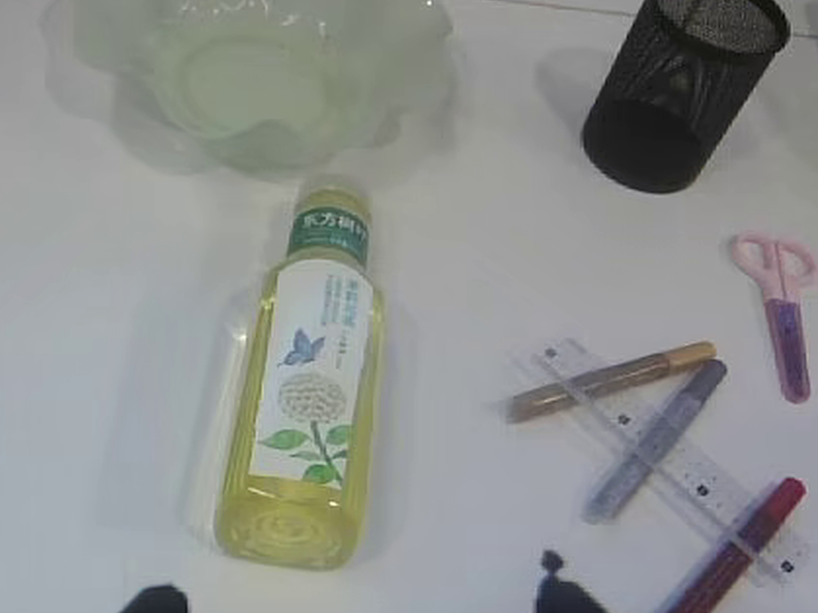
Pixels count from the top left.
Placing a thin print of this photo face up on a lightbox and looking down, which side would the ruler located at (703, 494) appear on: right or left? right
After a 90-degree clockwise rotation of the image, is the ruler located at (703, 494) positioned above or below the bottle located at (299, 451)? below
